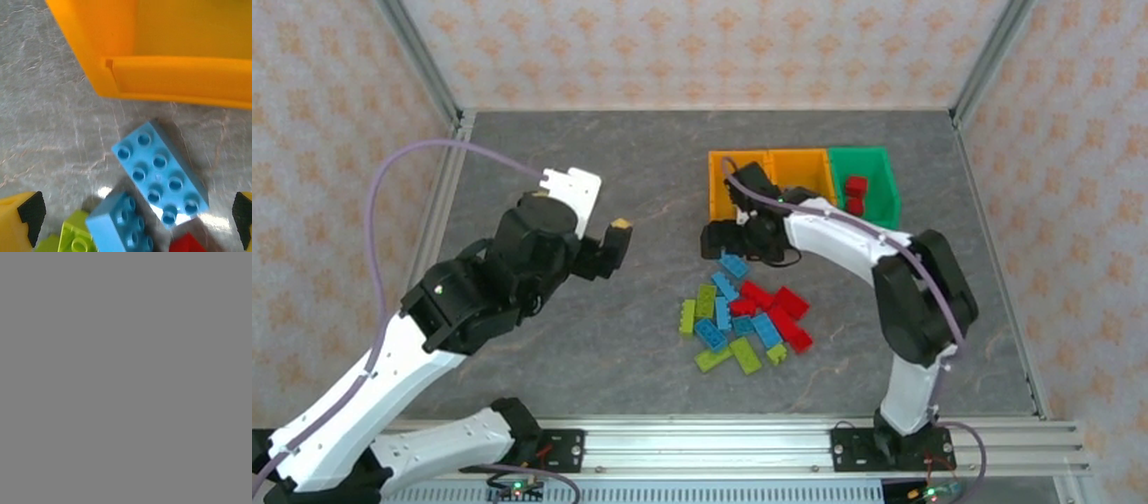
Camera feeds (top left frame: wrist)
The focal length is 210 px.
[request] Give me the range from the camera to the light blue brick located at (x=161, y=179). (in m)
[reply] Roughly 0.125 meters.
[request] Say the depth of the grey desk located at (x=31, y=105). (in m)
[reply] Approximately 0.174 meters.
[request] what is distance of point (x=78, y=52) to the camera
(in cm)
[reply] Close to 9.2 centimeters.
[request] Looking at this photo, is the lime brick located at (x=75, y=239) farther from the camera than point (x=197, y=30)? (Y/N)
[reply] Y
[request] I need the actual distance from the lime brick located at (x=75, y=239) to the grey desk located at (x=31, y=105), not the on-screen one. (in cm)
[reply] The distance is about 11.1 centimeters.
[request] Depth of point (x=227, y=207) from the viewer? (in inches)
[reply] The depth is 5.2 inches.
